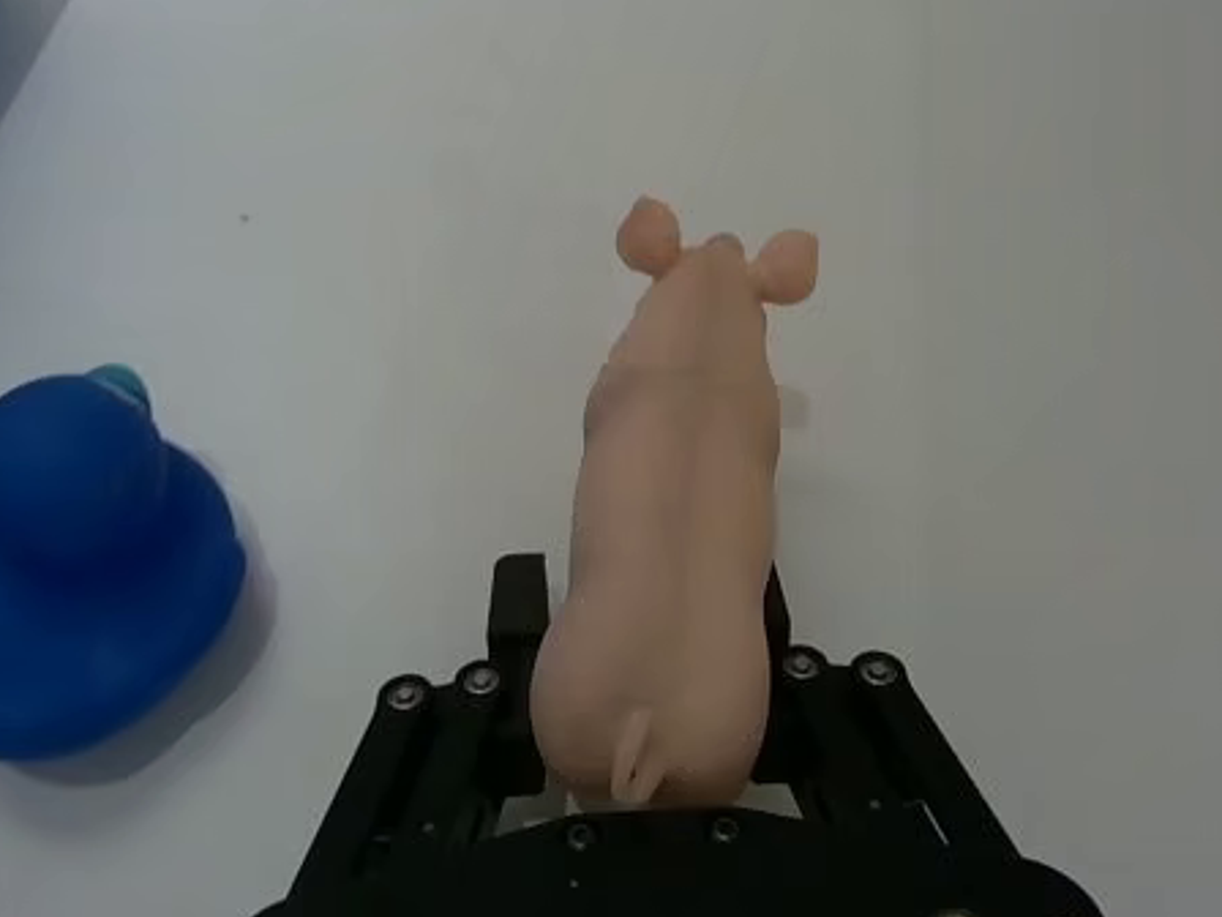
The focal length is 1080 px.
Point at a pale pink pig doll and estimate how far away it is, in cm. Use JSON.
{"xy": [647, 708], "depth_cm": 13.2}
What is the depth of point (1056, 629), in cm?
18.9
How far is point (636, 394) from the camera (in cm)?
15.3
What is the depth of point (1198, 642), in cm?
19.1
